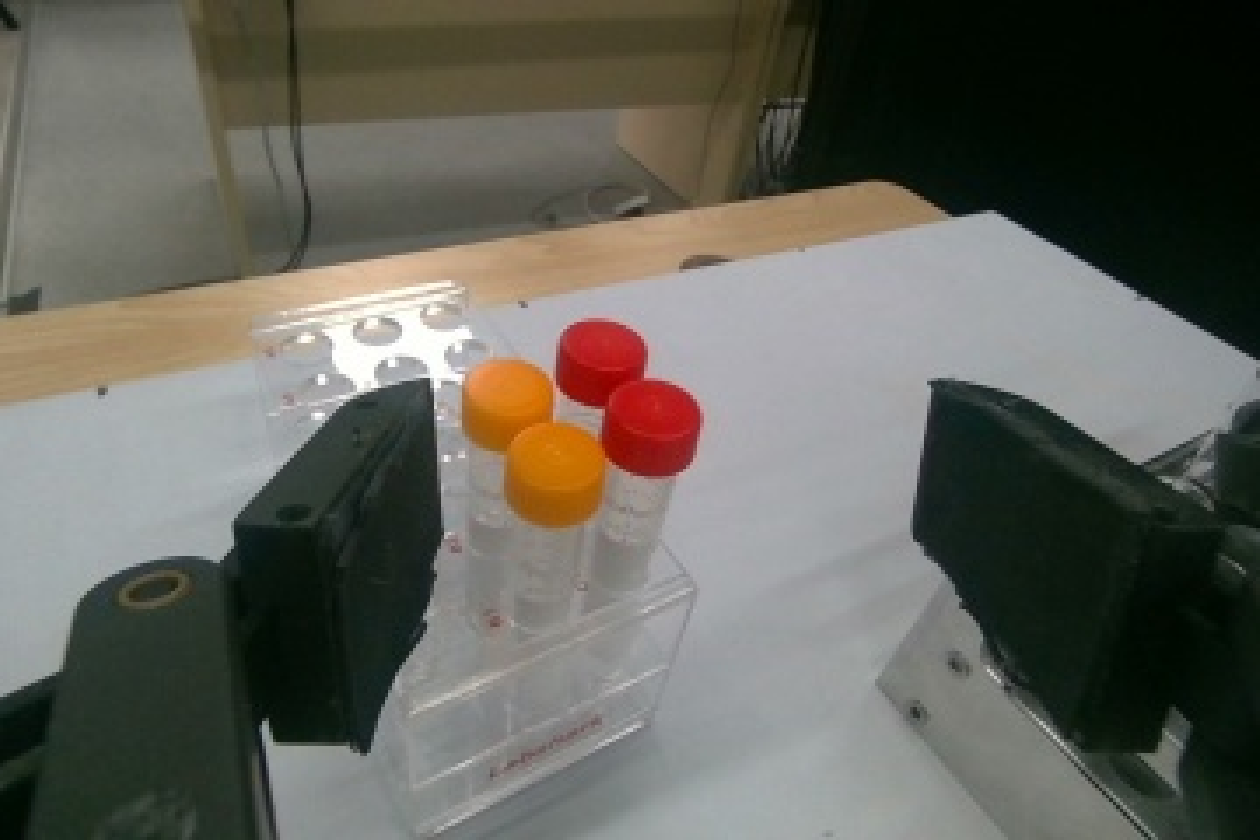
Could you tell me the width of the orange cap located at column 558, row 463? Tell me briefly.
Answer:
Just about 2.0 cm.
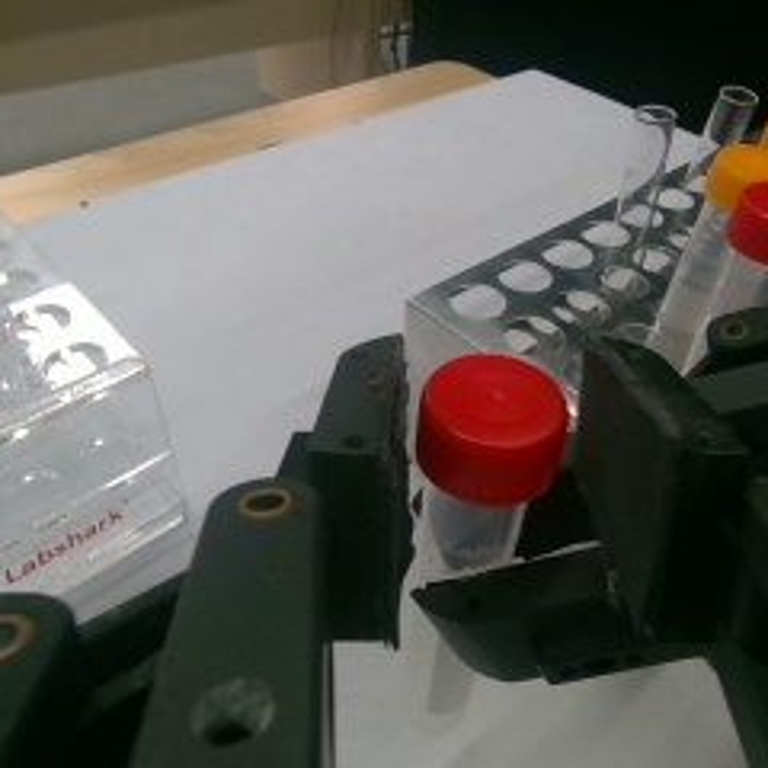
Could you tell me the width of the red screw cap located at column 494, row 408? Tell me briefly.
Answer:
Just about 1.8 cm.
